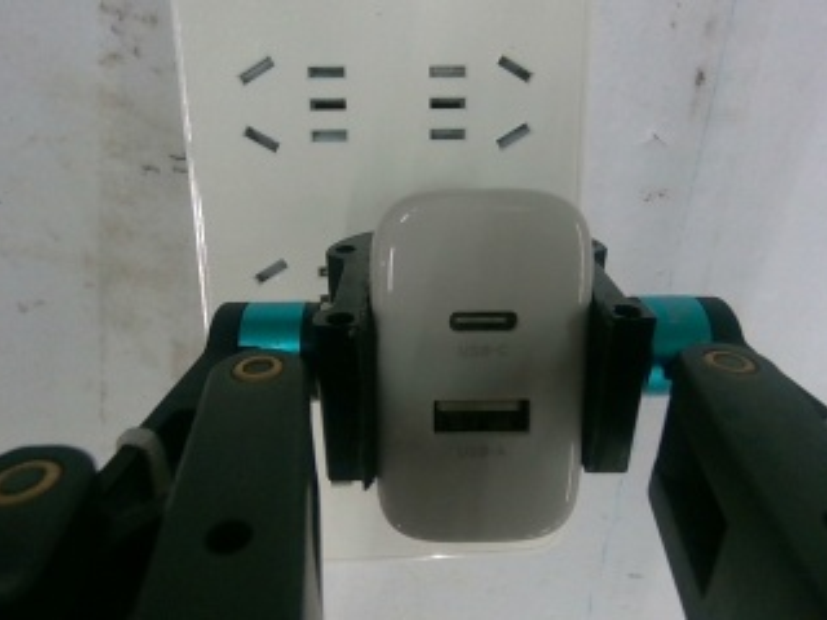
Not the length, the width: how wide is the white charger at pixel (481, 267)? Roughly is fine.
3 cm
The white charger at pixel (481, 267) — how long is it? Roughly is fine.
6 cm
From this vantage point, how far off is the white charger at pixel (481, 267)? Roughly is fine.
9 cm
